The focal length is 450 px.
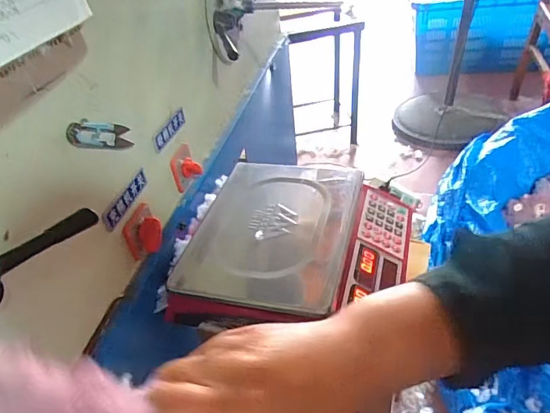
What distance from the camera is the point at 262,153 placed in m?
1.70

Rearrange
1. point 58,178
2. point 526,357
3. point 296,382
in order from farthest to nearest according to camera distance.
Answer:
point 58,178
point 526,357
point 296,382

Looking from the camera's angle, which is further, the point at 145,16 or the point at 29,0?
the point at 145,16

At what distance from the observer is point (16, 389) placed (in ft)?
0.52

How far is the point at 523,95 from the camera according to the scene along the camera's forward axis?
188.7cm

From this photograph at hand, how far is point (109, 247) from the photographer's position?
56.0 centimetres

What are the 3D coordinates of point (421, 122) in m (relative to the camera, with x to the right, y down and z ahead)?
(0.579, -0.330, 1.774)

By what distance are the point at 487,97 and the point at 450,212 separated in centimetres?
97.3

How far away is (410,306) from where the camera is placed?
27.0 cm

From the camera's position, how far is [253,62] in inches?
41.70

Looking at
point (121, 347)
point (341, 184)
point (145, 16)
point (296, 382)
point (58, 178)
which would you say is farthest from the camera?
point (121, 347)

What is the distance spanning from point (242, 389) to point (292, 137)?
1.54m

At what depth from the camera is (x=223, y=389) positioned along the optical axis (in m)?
0.22

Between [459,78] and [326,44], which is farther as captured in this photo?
[459,78]

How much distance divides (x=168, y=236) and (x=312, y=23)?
3.370 feet

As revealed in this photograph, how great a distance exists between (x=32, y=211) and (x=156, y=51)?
0.33 m

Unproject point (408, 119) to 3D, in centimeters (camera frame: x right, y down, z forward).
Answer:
(53.8, -35.0, 181.3)

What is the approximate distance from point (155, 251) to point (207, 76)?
360mm

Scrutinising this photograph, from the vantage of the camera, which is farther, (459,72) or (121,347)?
(459,72)

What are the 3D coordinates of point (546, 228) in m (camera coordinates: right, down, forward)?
(0.190, 0.015, 0.315)

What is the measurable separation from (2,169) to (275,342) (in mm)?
298

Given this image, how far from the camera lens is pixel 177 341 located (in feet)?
2.88

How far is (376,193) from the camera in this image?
748mm
